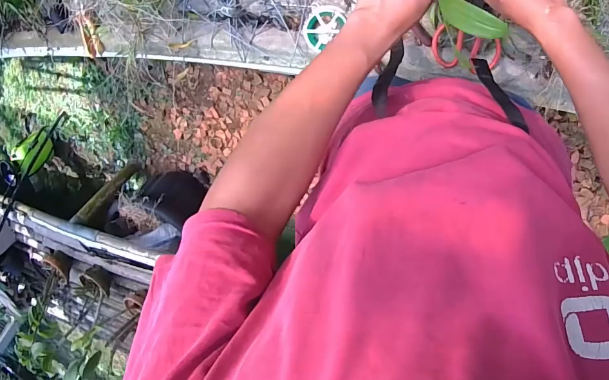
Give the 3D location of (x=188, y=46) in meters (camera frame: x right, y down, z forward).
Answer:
(-0.237, -0.270, 0.718)

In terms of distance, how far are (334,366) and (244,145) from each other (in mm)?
225

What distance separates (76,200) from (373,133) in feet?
6.640

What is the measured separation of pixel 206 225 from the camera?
0.321 meters

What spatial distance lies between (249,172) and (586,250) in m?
0.287

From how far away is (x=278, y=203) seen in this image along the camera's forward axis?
1.206ft

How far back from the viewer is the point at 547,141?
44.3 cm

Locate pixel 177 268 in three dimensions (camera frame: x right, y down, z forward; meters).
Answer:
(-0.104, 0.064, 0.306)

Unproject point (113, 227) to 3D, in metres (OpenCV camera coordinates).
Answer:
(-0.811, 0.169, 1.526)

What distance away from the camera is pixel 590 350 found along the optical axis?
17.1 cm

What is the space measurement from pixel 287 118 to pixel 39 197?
6.843ft

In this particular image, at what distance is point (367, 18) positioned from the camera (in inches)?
14.76

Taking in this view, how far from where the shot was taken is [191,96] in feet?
4.885

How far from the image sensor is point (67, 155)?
179.7cm

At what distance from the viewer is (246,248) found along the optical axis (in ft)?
1.037

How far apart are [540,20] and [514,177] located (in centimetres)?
19.5

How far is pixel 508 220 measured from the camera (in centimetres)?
24.7
